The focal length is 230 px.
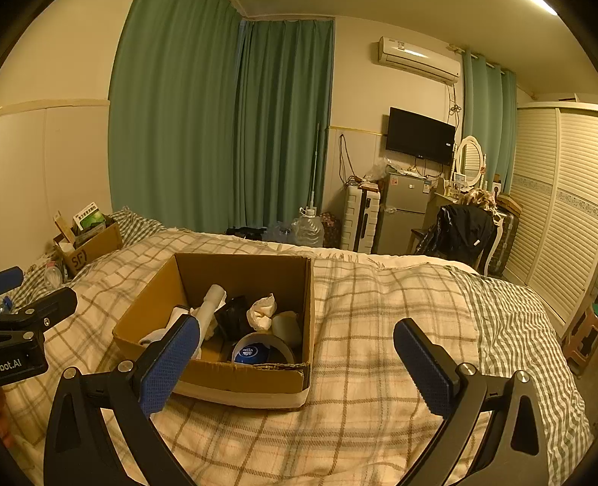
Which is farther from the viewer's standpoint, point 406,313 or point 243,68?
point 243,68

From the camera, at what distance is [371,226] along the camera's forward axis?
1.93 meters

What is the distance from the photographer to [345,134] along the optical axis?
207.9 centimetres

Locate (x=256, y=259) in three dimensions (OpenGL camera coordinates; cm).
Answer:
(-6.2, -2.5, -34.1)

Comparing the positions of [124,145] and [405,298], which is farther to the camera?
[124,145]

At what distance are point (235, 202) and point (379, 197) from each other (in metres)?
1.46

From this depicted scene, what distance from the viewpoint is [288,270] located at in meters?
0.35

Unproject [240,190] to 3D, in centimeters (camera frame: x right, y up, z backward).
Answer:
(-61.3, 55.7, -236.6)

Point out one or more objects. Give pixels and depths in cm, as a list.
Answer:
- white tube [213,302]: 30.7 cm
- plaid quilt [374,412]: 20.4 cm

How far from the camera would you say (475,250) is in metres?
1.08

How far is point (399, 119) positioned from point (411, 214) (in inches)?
37.18

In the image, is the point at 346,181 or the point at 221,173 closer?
the point at 221,173

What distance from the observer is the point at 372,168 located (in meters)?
2.14

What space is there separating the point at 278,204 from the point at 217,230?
2.343 ft

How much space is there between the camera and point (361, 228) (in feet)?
6.38

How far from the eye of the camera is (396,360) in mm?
268

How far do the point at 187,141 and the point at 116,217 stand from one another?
3.026 feet

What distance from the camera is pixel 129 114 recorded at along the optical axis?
0.77 metres
